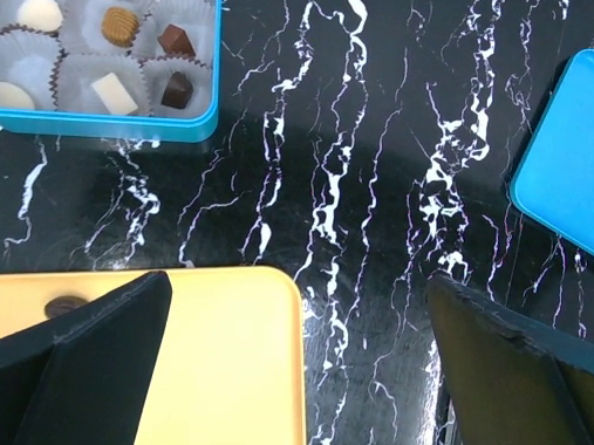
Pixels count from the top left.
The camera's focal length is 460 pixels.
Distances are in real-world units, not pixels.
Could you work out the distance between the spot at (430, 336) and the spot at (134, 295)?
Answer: 35.8 cm
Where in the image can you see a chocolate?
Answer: (116, 25)
